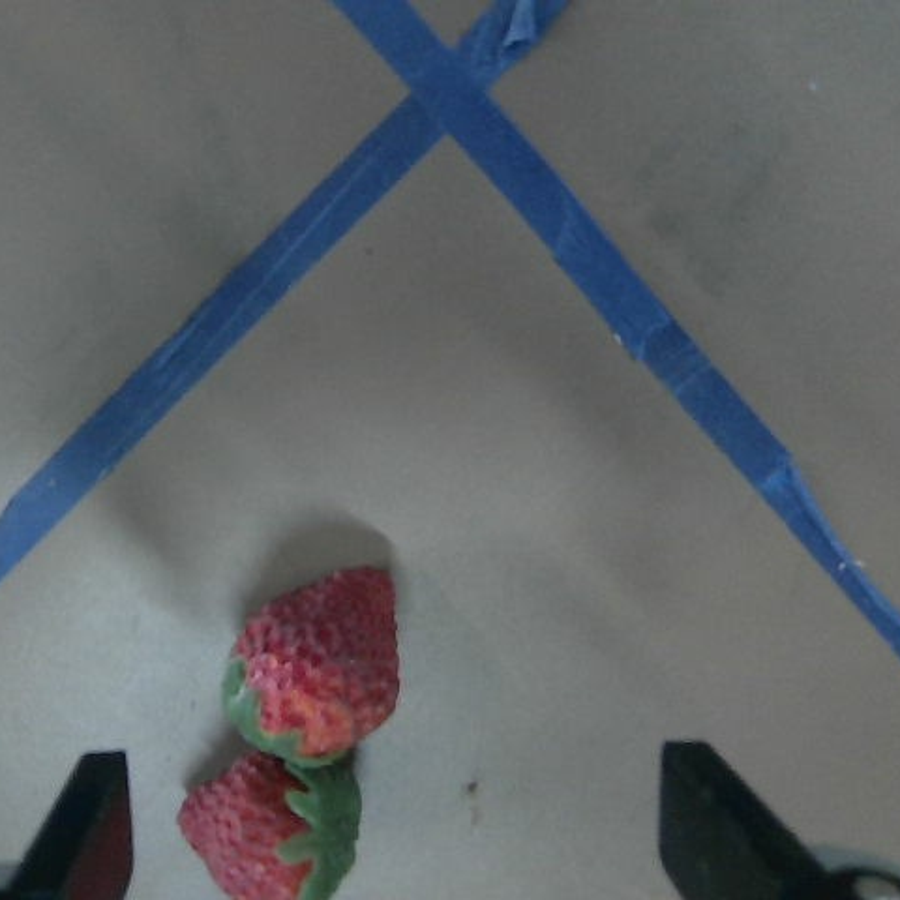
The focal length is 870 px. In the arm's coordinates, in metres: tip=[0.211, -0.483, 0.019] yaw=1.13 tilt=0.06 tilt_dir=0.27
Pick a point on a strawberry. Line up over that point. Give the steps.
Strawberry: at (272, 825)
Going straight down, the gripper lands at: (376, 702)
Error right in the image: about -0.023 m
Error up in the image: about -0.013 m
Image right, in the arm's axes = (cos(yaw), sin(yaw)) = (cos(1.13), sin(1.13)) = (0.427, 0.904)
Image up, in the arm's axes = (-sin(yaw), cos(yaw)) = (-0.904, 0.427)
Move = error right * image right + error up * image up = -0.023 * (0.427, 0.904) + (-0.013) * (-0.904, 0.427) = (0.002, -0.026) m
New position = tip + move = (0.211, -0.483) + (0.002, -0.026) = (0.213, -0.509) m
Length of the move = sqrt(0.002^2 + (-0.026)^2) = 0.026 m
Lined up before the move (within 0.02 m)? 0.026 >= 0.02, so no
